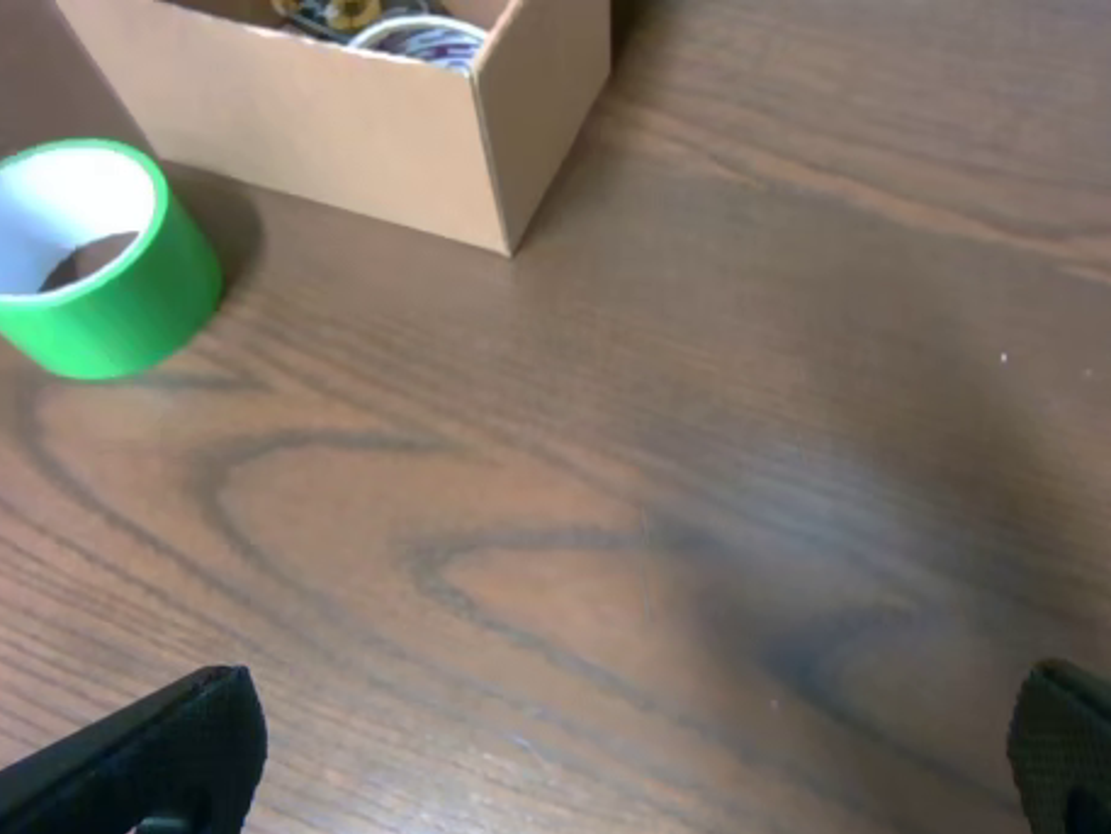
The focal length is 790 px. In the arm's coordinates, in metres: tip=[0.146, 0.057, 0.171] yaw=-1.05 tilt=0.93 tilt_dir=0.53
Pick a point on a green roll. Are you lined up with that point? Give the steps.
Green roll: at (74, 193)
Where the gripper would land, going straight down: (635, 814)
Offset right in the image ≈ -0.245 m
Offset up in the image ≈ 0.238 m
Image right, in the arm's axes = (cos(yaw), sin(yaw)) = (cos(-1.05), sin(-1.05)) = (0.498, -0.867)
Image up, in the arm's axes = (-sin(yaw), cos(yaw)) = (0.867, 0.498)
Move = offset right · image right + offset up · image up = -0.245 · (0.498, -0.867) + 0.238 · (0.867, 0.498) = (0.084, 0.331) m
Target = tip + move = (0.146, 0.057) + (0.084, 0.331) = (0.230, 0.388) m
Length of the move = √(0.084² + 0.331²) = 0.341 m
Lined up (within 0.02 m)? 0.341 ≥ 0.02, so no
